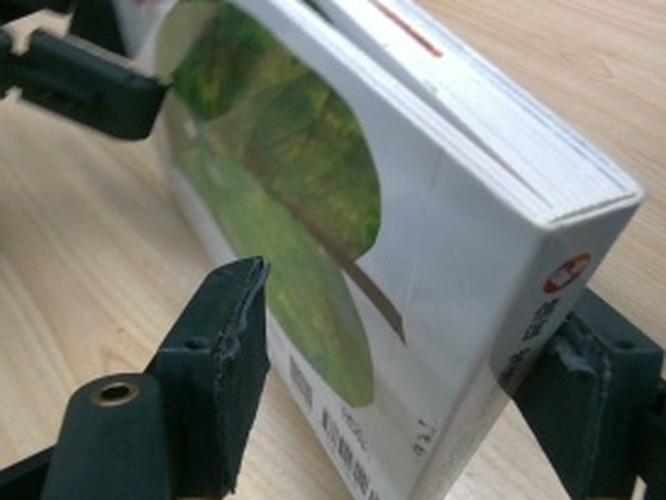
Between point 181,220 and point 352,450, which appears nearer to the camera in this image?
point 352,450

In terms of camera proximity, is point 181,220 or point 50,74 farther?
point 181,220

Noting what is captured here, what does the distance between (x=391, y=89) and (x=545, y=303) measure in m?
0.034

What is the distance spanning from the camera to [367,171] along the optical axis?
7.7 cm

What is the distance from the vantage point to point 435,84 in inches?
2.64

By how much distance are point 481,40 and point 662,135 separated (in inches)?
4.58

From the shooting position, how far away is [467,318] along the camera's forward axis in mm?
68

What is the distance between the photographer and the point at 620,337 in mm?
71

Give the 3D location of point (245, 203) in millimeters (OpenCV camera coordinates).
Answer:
(-25, -13, 151)

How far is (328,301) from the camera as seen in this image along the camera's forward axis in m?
0.106

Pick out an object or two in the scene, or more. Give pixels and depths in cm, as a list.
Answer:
- book (362,215): 8.1 cm

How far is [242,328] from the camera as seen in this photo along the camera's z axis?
0.263 ft

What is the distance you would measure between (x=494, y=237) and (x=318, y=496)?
0.127 meters

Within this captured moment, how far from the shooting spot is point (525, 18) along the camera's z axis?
32.9 cm

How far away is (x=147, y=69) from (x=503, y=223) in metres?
0.173

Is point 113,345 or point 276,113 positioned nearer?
point 276,113

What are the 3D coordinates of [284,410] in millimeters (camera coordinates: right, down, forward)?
(-16, 54, 176)

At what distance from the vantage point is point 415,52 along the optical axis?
72 mm
